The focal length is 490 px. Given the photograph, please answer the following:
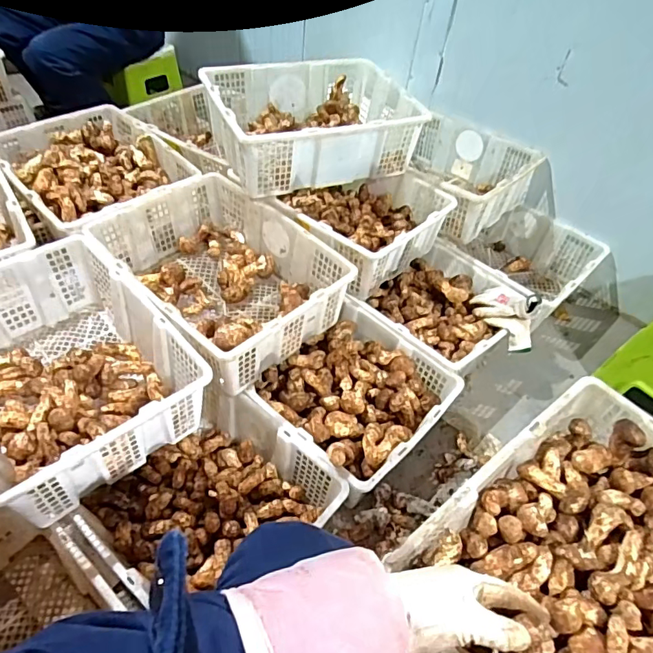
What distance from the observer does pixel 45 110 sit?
1967mm

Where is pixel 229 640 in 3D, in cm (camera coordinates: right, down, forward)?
(-6.2, 20.2, 31.5)

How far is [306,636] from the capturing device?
330 mm

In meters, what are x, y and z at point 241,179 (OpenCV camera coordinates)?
(-0.203, -0.350, 1.170)

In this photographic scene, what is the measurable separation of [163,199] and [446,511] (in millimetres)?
932

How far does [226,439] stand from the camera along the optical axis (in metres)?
1.065

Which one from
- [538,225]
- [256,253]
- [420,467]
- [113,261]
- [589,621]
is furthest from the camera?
[538,225]

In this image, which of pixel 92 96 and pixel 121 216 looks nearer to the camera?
pixel 121 216

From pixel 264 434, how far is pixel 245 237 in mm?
514

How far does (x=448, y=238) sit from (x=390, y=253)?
324mm

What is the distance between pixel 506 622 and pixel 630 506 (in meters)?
0.373

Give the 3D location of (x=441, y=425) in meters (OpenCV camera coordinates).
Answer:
(0.275, 0.238, 1.176)

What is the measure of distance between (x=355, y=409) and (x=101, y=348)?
0.523 metres

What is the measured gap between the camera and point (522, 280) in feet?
5.034

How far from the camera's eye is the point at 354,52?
68.59 inches

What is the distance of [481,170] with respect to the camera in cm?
158.6

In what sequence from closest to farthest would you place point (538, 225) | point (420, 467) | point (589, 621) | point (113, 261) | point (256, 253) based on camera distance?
point (589, 621), point (113, 261), point (420, 467), point (256, 253), point (538, 225)

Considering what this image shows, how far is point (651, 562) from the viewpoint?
63.9cm

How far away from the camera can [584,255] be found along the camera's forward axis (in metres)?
1.465

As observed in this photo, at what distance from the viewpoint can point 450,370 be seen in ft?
3.525

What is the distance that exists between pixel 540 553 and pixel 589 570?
0.060 metres

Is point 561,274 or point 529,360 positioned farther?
point 561,274

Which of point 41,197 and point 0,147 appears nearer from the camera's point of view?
point 41,197
